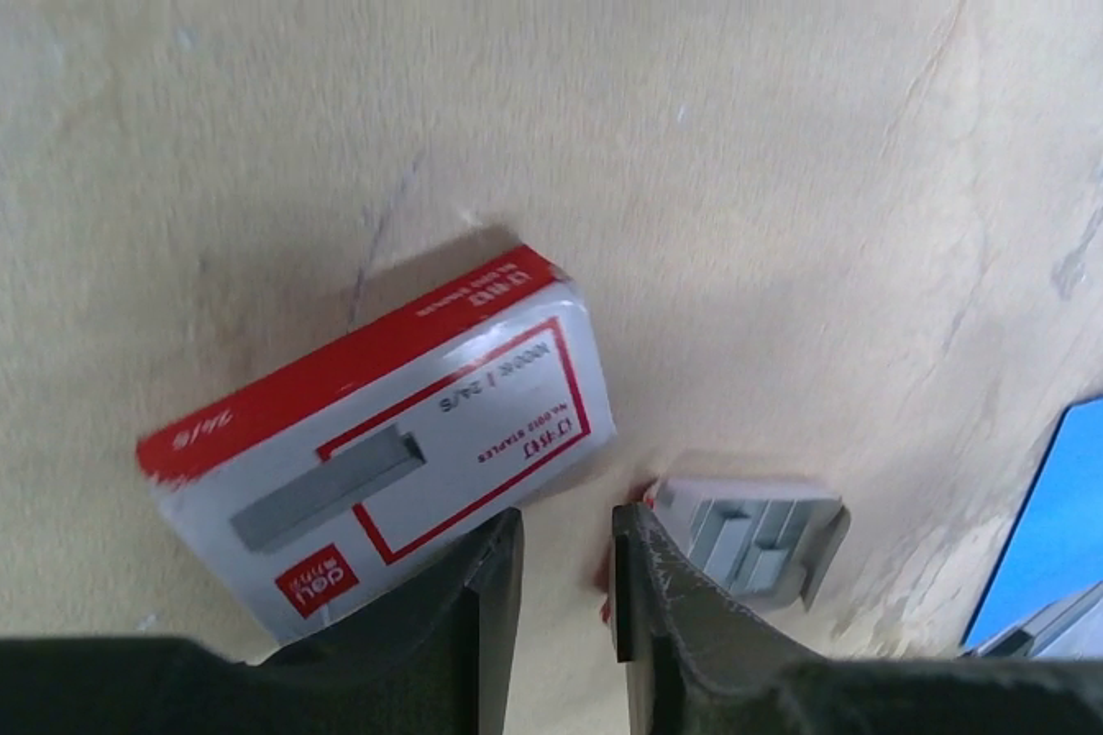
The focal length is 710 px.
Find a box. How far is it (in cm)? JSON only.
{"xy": [322, 476], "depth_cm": 10.5}
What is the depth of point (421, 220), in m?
0.113
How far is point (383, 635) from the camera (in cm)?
7.9
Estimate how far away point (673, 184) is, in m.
0.142
